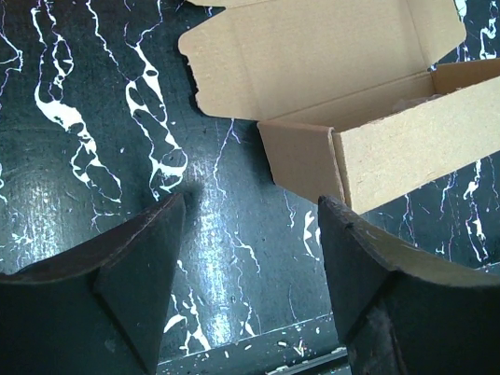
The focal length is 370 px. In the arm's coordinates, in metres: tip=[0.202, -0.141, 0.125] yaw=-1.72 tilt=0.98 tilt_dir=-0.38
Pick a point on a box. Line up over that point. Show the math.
Box: pixel (324, 38)
Going straight down, the gripper lands at: (196, 193)
Gap right in the picture ≈ 0.101 m
Gap up in the picture ≈ 0.127 m
Picture right, in the arm's axes = (cos(yaw), sin(yaw)) = (cos(-1.72), sin(-1.72)) = (-0.149, -0.989)
Picture up, in the arm's axes = (-sin(yaw), cos(yaw)) = (0.989, -0.149)
Move = gap right · picture right + gap up · picture up = 0.101 · (-0.149, -0.989) + 0.127 · (0.989, -0.149) = (0.111, -0.119) m
Target = tip + move = (0.202, -0.141) + (0.111, -0.119) = (0.313, -0.260) m
Distance to move = √(0.111² + (-0.119)²) = 0.163 m
Lined up before moving (within 0.02 m)? 0.163 ≥ 0.02, so no
